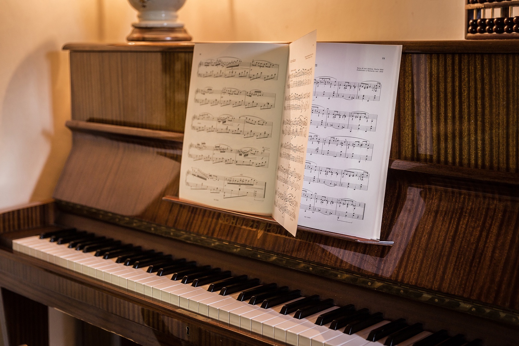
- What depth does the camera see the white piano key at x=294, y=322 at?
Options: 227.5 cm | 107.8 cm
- 107.8 cm
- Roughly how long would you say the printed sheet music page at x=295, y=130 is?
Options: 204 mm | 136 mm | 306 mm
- 306 mm
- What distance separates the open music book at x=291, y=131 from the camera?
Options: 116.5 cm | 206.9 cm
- 116.5 cm
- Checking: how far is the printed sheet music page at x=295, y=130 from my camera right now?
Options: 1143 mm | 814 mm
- 1143 mm
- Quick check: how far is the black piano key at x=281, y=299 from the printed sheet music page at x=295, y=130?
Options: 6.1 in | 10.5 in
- 10.5 in
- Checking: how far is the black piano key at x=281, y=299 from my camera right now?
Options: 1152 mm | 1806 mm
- 1152 mm
